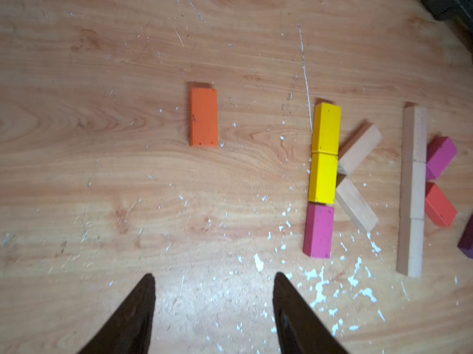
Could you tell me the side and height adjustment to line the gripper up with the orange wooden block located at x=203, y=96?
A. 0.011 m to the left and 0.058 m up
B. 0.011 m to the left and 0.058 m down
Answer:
A.
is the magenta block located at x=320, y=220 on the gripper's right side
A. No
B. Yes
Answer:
B.
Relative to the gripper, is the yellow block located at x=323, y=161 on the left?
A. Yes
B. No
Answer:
B.
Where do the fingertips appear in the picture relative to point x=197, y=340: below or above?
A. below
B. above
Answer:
B.
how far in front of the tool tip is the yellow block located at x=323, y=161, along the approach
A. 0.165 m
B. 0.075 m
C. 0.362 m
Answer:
A.
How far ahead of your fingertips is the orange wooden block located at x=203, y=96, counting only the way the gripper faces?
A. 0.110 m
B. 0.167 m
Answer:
B.
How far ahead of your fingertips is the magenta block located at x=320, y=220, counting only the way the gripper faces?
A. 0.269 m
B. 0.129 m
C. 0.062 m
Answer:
B.
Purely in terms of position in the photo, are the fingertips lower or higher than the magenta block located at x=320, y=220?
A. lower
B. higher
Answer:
A.
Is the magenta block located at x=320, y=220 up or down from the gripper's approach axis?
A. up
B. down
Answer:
B.
